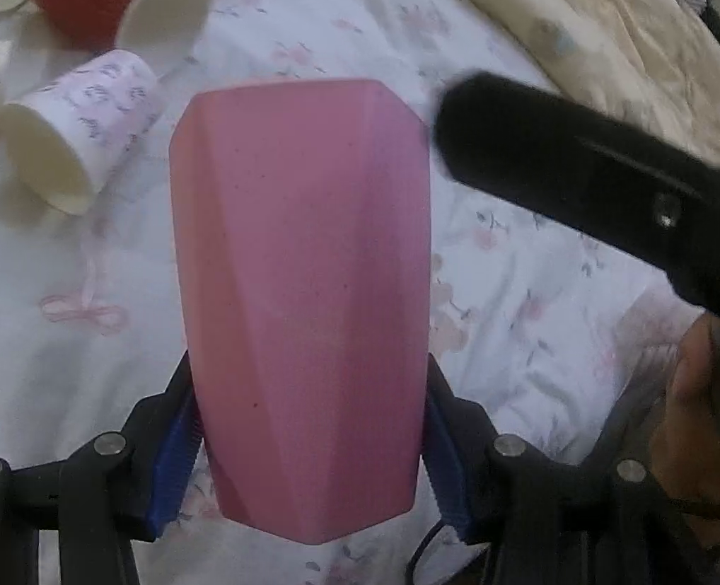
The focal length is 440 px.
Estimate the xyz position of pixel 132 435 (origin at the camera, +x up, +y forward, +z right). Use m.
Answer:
(-0.030, 0.077, -0.045)

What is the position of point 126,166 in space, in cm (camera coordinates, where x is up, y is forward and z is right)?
(7.0, 21.4, -13.2)

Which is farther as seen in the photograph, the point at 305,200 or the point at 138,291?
the point at 138,291

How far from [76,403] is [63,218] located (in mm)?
98

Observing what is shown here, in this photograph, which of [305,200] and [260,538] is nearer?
[305,200]

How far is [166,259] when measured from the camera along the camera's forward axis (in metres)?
0.217

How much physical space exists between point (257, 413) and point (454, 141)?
0.203 ft

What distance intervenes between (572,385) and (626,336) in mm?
80

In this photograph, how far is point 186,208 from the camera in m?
0.080

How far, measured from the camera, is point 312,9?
318 millimetres

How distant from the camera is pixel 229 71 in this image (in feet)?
0.860

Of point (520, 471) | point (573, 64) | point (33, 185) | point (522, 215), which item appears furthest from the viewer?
point (573, 64)

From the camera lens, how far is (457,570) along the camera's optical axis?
0.247 m

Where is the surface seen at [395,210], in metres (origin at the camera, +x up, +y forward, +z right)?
(0.016, 0.084, 0.007)

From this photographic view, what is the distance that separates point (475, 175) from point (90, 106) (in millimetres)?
178

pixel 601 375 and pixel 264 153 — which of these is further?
pixel 601 375

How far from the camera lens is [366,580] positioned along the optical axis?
0.208 m

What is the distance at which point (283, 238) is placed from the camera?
0.078 meters

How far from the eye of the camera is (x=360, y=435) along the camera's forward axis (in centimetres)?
8.6

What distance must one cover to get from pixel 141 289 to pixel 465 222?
0.230 meters

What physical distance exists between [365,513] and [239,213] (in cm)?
7.0

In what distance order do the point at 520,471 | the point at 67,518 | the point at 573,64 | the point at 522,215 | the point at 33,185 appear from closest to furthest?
the point at 67,518 → the point at 520,471 → the point at 33,185 → the point at 522,215 → the point at 573,64

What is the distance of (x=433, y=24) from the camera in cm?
36.5
